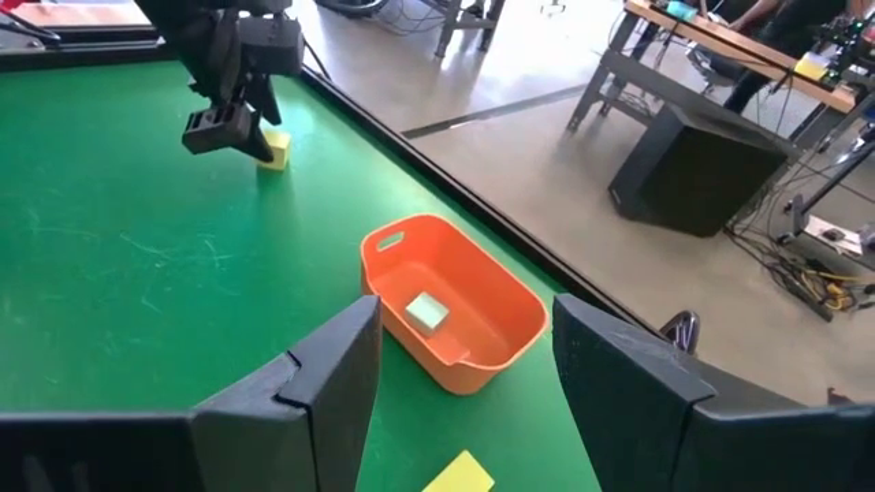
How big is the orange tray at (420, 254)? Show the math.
Physical size ~ 16.5 cm
Opposite edges: (377, 230), (511, 363)
Apparent size = sqrt((511 - 377)**2 + (363 - 230)**2) = 189 px
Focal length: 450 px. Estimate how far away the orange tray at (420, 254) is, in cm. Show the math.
Distance = focal length * physical size / apparent size = 450 * 16.5 / 189 = 39.3 cm
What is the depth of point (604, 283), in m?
2.02
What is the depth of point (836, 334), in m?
2.29
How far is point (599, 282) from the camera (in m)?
2.02
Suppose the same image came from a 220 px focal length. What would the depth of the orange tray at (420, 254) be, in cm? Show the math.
Distance = focal length * physical size / apparent size = 220 * 16.5 / 189 = 19.2 cm
